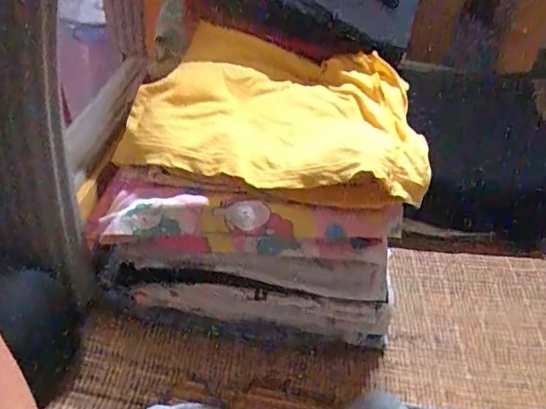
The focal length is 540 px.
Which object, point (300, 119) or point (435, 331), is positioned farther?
point (435, 331)

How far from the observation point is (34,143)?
390 mm

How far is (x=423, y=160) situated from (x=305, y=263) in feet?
0.417

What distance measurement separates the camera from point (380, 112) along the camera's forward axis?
19.13 inches

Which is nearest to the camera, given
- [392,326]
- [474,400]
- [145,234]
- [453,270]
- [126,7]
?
[145,234]

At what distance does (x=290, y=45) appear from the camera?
570 mm

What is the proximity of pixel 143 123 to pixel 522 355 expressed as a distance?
424 millimetres

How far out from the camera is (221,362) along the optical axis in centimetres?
49.5

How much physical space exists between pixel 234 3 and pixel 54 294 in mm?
327

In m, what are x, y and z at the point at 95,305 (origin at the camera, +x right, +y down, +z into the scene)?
(-0.158, 0.090, 0.479)

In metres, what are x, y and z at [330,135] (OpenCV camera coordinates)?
(0.050, -0.061, 0.478)

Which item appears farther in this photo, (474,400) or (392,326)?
(392,326)

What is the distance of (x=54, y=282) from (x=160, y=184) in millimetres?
121

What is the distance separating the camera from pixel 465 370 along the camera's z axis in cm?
51.3

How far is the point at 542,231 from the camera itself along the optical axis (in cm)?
64.7

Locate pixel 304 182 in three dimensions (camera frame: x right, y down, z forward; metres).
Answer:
(0.025, -0.017, 0.429)

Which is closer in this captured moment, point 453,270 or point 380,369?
point 380,369

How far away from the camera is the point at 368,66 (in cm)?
52.7

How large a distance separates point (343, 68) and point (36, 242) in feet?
1.073

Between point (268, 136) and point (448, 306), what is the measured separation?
26.9cm

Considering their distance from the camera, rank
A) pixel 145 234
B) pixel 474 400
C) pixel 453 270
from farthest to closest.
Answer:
pixel 453 270
pixel 474 400
pixel 145 234

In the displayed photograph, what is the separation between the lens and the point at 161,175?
443mm

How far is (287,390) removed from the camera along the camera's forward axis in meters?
0.485
